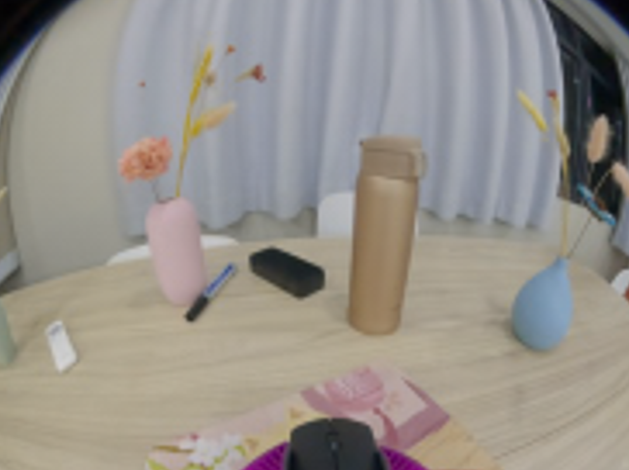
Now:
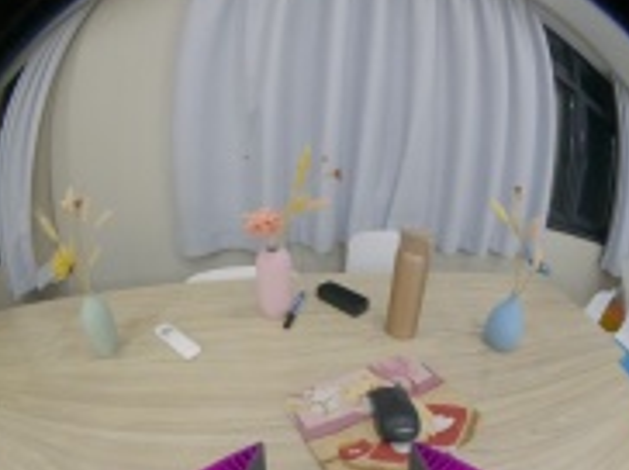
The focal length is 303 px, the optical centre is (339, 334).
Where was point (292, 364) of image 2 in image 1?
[178, 384]
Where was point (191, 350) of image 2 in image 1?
[66, 359]
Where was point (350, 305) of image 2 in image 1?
[295, 281]
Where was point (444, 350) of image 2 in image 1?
[448, 353]
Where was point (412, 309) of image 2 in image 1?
[391, 281]
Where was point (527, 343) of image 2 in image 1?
[568, 337]
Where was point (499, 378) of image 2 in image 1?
[540, 401]
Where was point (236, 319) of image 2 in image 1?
[133, 310]
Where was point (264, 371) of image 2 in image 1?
[136, 395]
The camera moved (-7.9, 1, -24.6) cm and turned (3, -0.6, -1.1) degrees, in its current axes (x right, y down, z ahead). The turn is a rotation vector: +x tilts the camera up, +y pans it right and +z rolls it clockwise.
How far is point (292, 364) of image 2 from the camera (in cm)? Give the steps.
In image 1: (178, 384)
Lens distortion: too large to triangulate
Depth by eye ≈ 51.8 cm
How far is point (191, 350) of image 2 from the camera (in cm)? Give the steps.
In image 1: (66, 359)
Lens distortion: too large to triangulate
Depth by eye ≈ 50.9 cm
